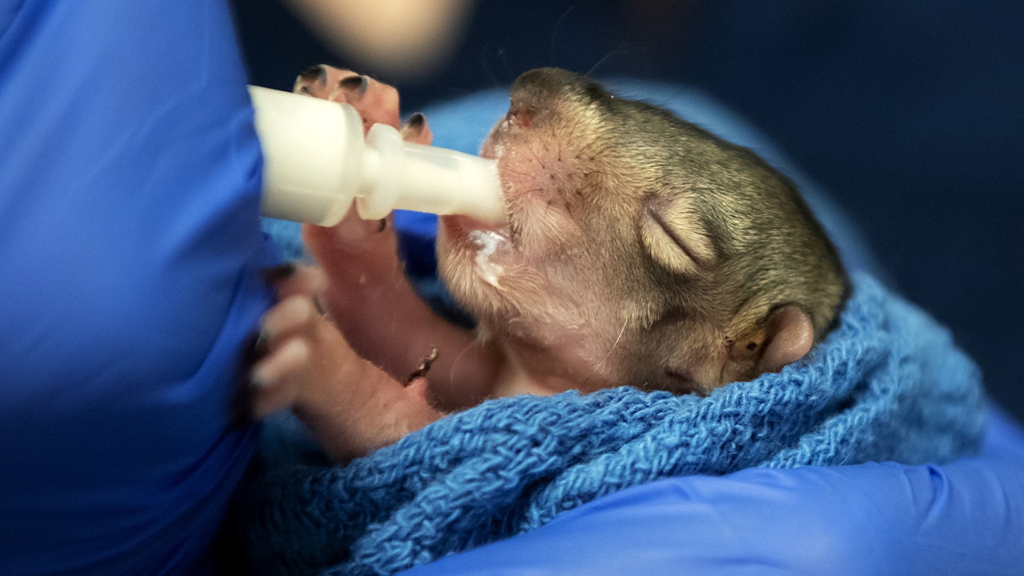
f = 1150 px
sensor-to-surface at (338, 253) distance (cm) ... 13.2
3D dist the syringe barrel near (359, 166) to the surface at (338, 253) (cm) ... 2.7
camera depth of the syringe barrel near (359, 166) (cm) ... 10.7
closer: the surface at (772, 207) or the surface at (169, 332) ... surface at (169, 332)
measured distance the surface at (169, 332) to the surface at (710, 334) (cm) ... 6.3
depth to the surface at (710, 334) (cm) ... 13.1
